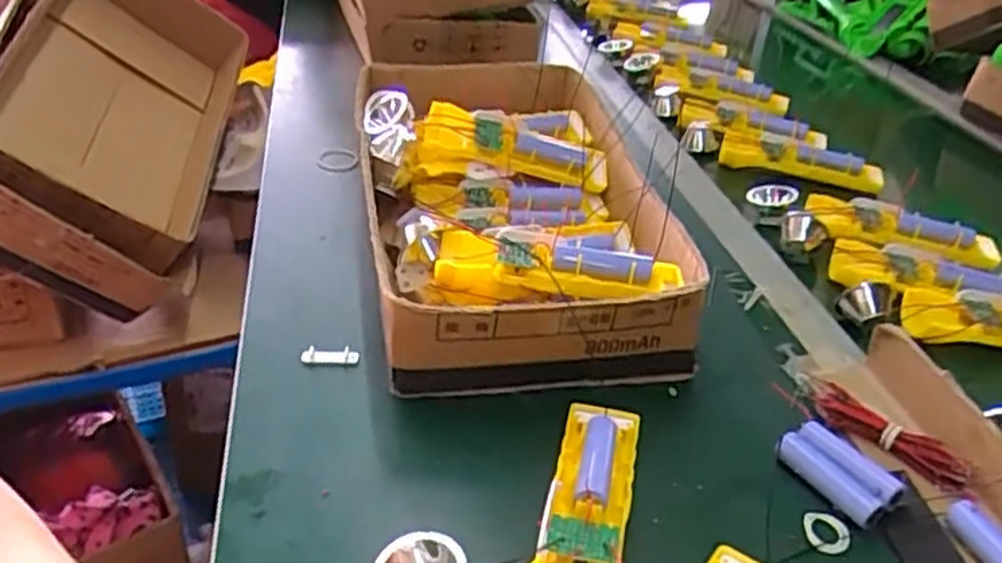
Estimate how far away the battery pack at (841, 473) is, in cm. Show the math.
Edge pixels: (786, 432), (885, 510)
Actual size ≈ 7.3 cm
Size in the image = √((885 - 786)² + (510 - 432)²) = 126 px
Focal length ≈ 830 px
Depth = focal length · actual size / size in the image = 830 · 7.3 / 126 = 48.1 cm
